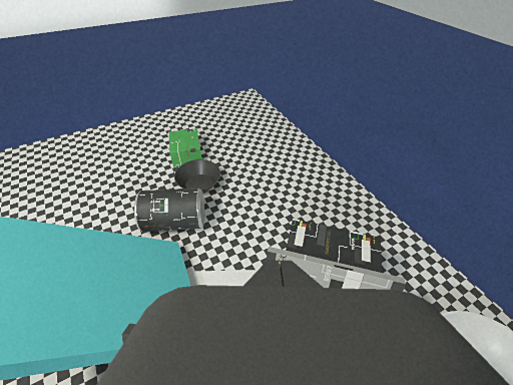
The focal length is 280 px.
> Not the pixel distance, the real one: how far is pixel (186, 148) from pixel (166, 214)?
19.8 cm
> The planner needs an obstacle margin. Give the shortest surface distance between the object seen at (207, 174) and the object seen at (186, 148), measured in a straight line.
2.4 cm
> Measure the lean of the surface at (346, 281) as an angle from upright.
23°
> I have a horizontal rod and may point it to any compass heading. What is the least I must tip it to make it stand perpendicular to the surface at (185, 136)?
90°
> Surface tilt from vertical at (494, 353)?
49°
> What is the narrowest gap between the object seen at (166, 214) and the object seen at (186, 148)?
12.0 cm
